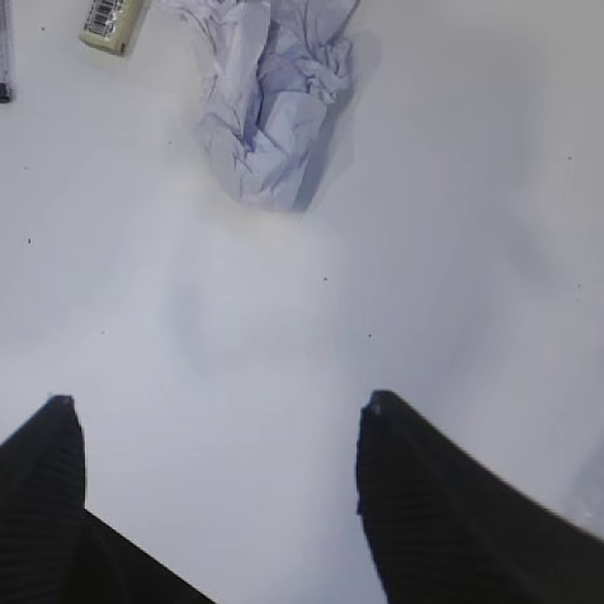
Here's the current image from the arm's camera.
From the viewpoint of this photo, the paper at x=274, y=56 is 0.278m away.
To face the paper at x=274, y=56 head-on, the hand should translate 0.030m right and 0.049m up.
